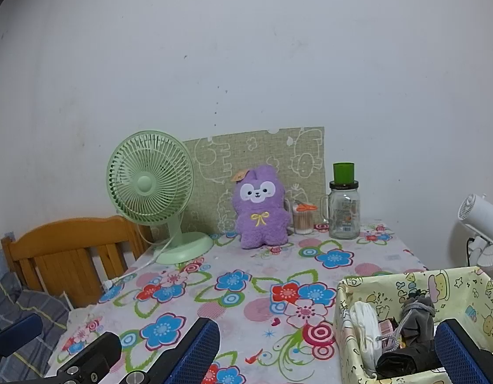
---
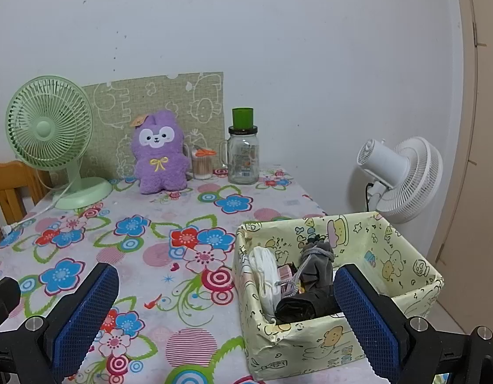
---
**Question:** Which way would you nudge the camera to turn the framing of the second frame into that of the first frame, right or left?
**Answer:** left

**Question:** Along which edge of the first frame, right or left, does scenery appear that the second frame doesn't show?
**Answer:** left

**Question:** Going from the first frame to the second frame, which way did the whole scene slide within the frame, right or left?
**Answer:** left

